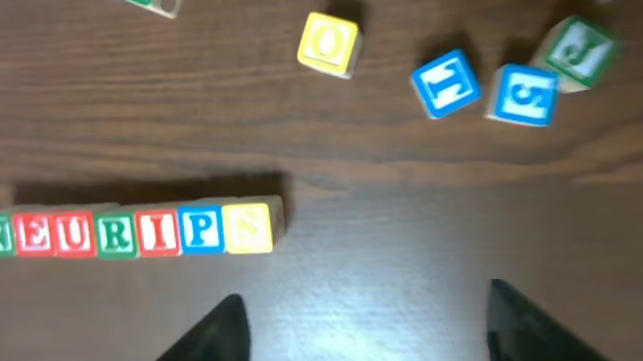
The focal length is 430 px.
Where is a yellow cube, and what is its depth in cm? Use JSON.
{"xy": [248, 233], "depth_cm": 26.7}
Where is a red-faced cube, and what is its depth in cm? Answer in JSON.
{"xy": [156, 225], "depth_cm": 27.5}
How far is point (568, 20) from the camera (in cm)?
23.2
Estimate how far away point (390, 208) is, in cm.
28.5
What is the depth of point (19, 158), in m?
0.317
